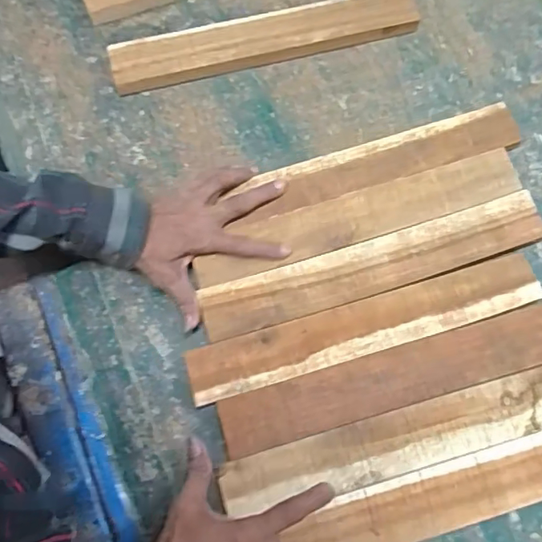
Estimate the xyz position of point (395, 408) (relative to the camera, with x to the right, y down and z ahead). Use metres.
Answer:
(0.116, 0.128, 0.477)

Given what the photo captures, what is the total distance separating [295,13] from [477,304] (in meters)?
0.391

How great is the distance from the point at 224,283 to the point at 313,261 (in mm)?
92

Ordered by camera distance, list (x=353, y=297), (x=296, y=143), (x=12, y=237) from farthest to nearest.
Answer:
(x=296, y=143) > (x=353, y=297) > (x=12, y=237)

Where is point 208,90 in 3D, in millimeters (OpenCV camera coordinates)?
(-73, -210, 598)

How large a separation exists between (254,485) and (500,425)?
23.2cm

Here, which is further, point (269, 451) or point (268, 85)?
point (268, 85)

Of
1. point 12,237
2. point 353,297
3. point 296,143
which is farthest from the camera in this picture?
point 296,143

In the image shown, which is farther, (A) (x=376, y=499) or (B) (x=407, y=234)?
(B) (x=407, y=234)

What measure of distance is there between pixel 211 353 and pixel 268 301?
0.249ft

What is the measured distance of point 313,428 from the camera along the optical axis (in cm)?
47.2

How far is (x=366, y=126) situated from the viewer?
0.593 meters

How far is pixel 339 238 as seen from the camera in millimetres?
529

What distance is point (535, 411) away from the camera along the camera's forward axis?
474 mm

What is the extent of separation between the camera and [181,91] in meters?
0.600

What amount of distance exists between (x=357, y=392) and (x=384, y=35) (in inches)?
16.55

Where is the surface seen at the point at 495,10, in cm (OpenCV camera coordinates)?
(27.7, -32.2, 63.7)

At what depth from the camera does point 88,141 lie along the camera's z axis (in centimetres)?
58.0

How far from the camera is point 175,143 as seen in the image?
0.584 m

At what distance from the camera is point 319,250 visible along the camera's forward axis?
1.726 ft

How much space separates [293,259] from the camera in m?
0.523

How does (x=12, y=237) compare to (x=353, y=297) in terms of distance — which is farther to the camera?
(x=353, y=297)

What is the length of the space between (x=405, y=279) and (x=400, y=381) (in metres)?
0.103
